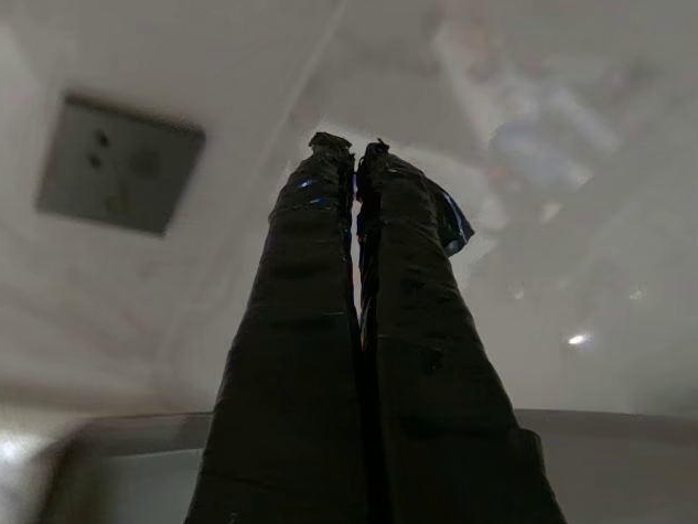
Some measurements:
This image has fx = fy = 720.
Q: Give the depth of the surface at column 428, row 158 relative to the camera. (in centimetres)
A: 47.8 centimetres.
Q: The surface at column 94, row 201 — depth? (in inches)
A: 17.3 inches.
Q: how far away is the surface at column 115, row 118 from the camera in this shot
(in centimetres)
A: 40.0 centimetres.
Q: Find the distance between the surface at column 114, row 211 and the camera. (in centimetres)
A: 45.0 centimetres.
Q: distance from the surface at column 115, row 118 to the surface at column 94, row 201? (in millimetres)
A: 65 millimetres.
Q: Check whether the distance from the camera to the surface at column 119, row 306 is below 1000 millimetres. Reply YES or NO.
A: YES.
